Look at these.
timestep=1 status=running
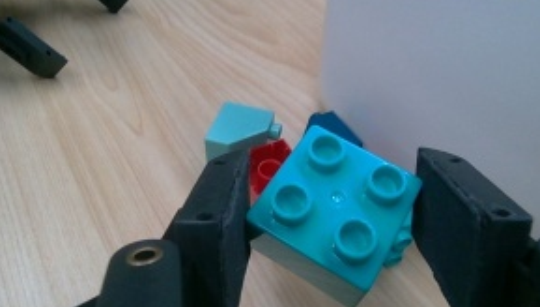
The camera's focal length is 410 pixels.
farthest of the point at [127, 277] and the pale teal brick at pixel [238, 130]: the pale teal brick at pixel [238, 130]
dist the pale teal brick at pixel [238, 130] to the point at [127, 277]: 15.3 centimetres
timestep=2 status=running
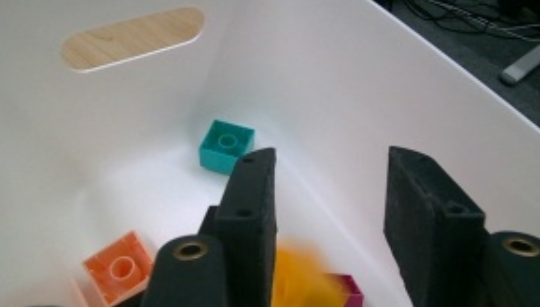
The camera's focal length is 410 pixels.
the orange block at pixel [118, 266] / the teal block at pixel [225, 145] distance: 10.9 centimetres
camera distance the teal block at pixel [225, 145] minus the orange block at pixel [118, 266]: 6.9 centimetres
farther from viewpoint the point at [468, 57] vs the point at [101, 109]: the point at [468, 57]
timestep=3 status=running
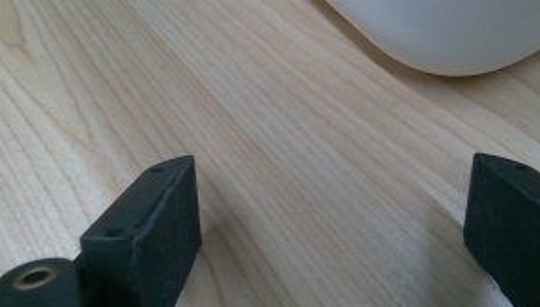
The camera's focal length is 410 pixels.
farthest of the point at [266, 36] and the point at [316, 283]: the point at [266, 36]
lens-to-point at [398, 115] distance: 12.2 centimetres
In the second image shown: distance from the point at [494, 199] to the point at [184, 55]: 19.8 centimetres
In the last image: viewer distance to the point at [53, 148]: 12.4 centimetres
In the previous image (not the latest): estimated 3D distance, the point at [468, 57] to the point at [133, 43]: 162.5 centimetres
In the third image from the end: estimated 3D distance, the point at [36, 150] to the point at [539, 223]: 24.8 centimetres
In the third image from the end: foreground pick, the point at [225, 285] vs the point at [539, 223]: the point at [225, 285]
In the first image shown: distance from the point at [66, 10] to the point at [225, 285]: 34.6 centimetres
